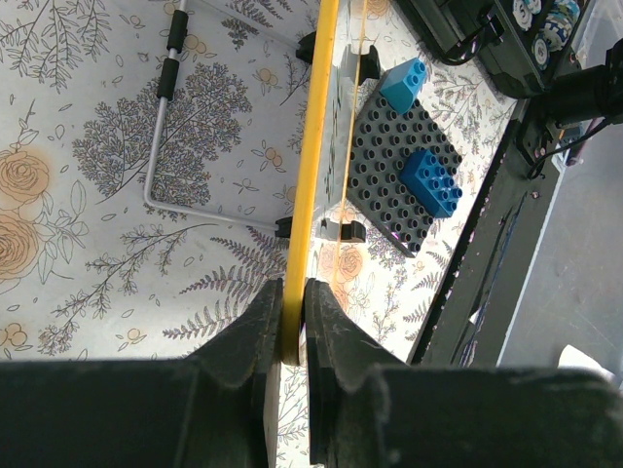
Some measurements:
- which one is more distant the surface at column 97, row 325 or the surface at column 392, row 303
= surface at column 392, row 303
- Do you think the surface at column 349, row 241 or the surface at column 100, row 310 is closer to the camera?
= surface at column 100, row 310
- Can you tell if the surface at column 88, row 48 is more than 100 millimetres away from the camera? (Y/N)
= Y.
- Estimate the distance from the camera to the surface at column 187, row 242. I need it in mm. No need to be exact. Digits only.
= 289
